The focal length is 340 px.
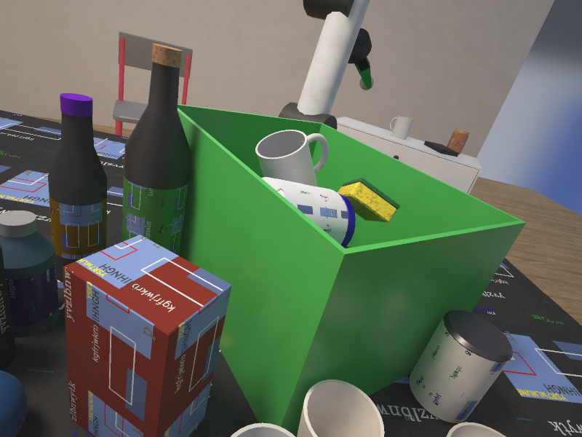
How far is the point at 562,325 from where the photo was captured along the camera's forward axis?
649 millimetres

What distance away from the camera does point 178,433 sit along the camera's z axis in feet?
0.931

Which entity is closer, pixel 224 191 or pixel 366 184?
pixel 224 191

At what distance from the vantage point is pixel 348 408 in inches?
12.15

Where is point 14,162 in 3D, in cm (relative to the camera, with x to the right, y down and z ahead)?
(-55.8, -11.4, 69.3)

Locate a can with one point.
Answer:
[459, 365]

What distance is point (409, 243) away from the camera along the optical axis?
0.272 m

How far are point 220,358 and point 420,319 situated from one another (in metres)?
0.230

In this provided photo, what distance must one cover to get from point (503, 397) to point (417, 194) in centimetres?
29.2

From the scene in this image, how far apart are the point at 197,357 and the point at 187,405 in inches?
2.05

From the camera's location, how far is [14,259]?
12.70 inches

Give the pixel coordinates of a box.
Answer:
(141, 340)

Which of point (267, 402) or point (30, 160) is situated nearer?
point (267, 402)

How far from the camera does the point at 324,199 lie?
0.400m

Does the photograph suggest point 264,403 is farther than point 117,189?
No

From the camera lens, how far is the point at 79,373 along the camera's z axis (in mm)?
269

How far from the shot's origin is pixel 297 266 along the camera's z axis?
272 mm

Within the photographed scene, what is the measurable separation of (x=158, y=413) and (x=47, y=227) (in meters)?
0.429

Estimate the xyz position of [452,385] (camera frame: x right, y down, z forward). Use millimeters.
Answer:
(175, 181, 372)

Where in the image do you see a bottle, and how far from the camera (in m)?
(158,160), 0.387 m

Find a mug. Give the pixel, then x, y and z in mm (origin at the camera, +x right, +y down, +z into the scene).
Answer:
(294, 162), at (4, -73, 444)
